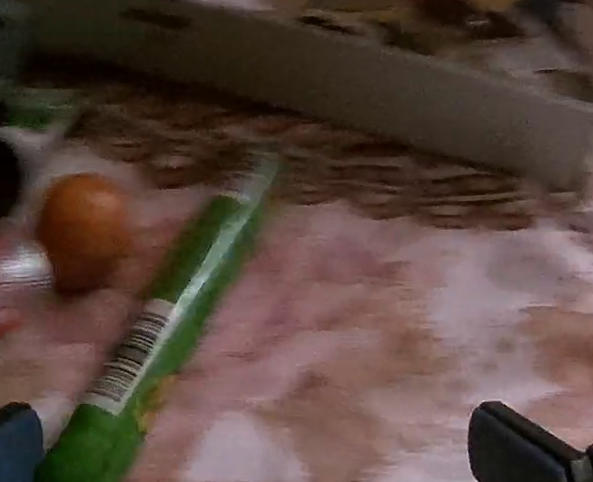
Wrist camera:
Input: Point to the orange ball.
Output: (86, 231)
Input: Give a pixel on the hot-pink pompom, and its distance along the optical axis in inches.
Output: There isn't a hot-pink pompom in this view.
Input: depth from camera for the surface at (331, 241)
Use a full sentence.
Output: The range from the camera to the surface at (331, 241) is 8.4 inches.
